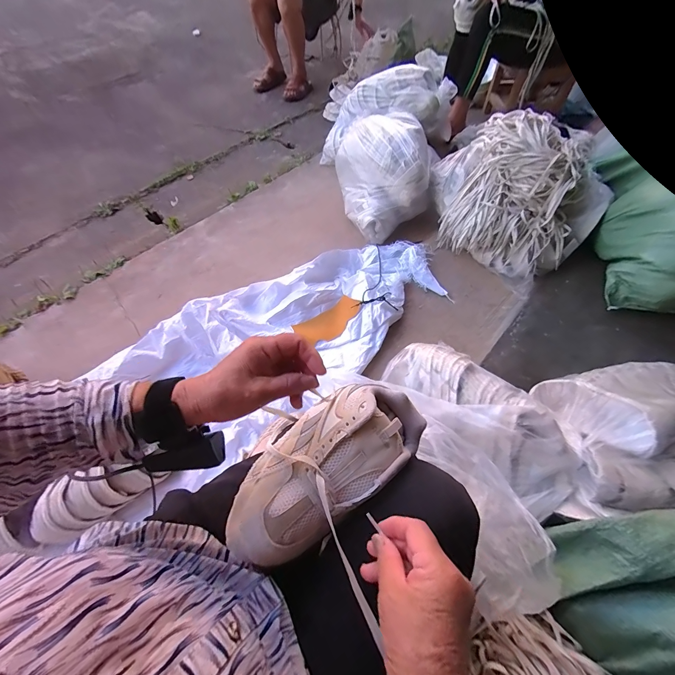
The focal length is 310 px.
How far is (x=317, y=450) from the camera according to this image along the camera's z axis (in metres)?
0.339

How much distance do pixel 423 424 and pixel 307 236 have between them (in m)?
1.034

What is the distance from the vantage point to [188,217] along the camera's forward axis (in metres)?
1.366

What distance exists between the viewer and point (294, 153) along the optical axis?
1.745 meters

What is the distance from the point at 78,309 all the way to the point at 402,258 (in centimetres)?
110.5

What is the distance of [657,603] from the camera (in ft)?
1.442

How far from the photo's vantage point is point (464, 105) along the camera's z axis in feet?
4.835

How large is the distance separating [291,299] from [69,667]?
90.2cm

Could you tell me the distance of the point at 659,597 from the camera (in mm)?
441

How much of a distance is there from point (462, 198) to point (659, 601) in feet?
3.332

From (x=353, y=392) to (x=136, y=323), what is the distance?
983 millimetres

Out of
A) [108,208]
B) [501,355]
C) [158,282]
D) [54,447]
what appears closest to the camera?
[54,447]

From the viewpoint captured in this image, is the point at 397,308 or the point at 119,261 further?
the point at 119,261

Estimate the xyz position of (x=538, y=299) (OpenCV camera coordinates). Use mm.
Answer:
(637, -122, 989)

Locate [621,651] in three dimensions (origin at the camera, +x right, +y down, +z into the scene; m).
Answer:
(0.410, 0.454, 0.449)

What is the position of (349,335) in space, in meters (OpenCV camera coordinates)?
(0.035, -0.007, 0.900)

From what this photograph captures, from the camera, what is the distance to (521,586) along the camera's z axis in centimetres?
47.4

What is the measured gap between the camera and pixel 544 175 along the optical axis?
2.956 feet

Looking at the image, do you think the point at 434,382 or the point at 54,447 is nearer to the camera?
the point at 54,447

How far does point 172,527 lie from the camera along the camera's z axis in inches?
13.00

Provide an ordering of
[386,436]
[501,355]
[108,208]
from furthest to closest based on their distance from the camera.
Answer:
[108,208] > [501,355] > [386,436]

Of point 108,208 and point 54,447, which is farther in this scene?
point 108,208

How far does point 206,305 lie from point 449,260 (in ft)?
2.692
